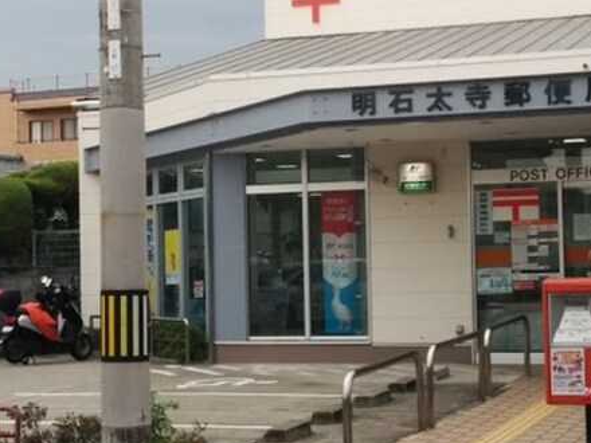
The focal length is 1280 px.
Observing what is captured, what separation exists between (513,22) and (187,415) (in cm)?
1246

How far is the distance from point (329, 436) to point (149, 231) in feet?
34.3

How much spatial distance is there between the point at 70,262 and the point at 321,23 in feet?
24.8

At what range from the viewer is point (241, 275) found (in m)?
21.4

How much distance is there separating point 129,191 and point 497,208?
1075 centimetres

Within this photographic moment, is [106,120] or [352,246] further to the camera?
[352,246]

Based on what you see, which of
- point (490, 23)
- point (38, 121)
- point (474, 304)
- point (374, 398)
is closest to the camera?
point (374, 398)

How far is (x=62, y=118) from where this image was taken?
214 feet

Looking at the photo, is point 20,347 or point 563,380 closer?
point 563,380

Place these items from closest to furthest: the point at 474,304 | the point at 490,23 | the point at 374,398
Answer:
the point at 374,398
the point at 474,304
the point at 490,23

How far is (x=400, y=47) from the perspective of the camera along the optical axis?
74.5ft

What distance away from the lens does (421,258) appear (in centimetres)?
2071

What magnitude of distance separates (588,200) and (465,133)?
2164 millimetres

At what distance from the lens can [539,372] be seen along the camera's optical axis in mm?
18992

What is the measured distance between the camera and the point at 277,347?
69.6 ft

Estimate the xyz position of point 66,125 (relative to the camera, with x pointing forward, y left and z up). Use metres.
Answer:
(65.09, 11.63, 4.87)

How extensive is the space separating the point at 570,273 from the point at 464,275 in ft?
5.50

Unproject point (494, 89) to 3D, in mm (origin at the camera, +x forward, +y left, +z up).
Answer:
(17390, -2689, 1782)

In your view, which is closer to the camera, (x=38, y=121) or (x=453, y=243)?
(x=453, y=243)

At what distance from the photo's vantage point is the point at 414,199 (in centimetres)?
2082

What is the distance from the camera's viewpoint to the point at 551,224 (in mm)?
19991

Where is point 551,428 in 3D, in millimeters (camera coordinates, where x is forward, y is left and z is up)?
(13594, -2719, -2205)

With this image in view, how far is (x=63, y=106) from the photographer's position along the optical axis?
64.0m
